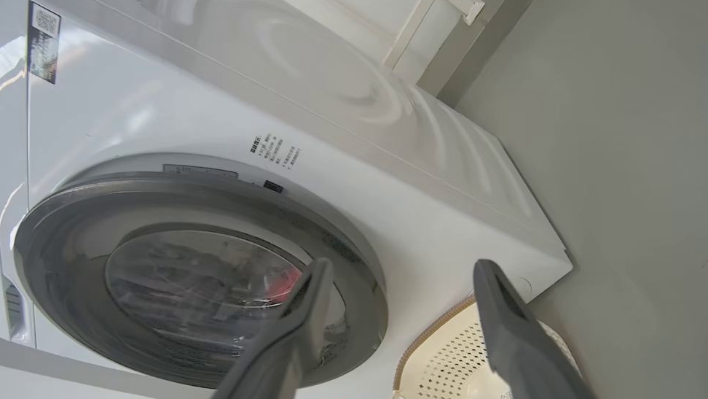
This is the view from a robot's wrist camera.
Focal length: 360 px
**Can you tell how far the surface at (57, 316) is from the camera in centimeters? Leave out the unit.**
49.3

**Can you tell how far the surface at (127, 88) is from the camera in centimeters? Leave out the unit.**
36.3

**Can you tell how far the surface at (119, 338) is from the camera in centimeters? Leave out the unit.**
55.4

**Can you tell how far the surface at (352, 348) is from the camera in centimeters? Leave out the unit.**
55.9

**Can you tell how far the surface at (459, 216) is from the camera in centimeters? Leave out the unit.**
44.7

